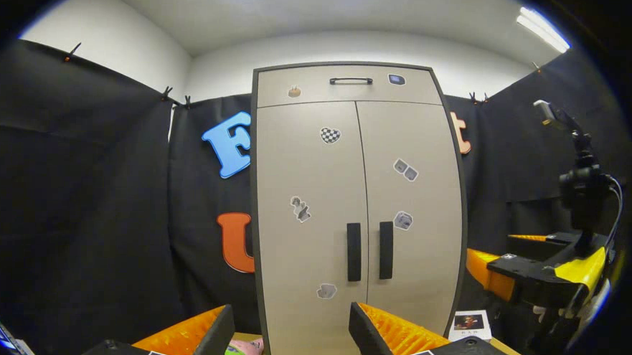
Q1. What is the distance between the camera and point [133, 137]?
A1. 732 mm.

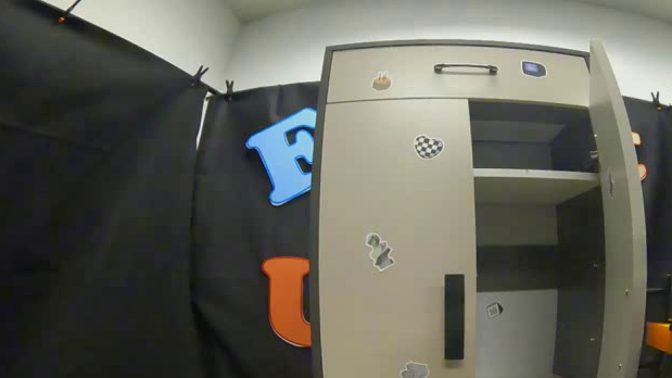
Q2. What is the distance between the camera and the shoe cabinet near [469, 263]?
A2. 481 mm.

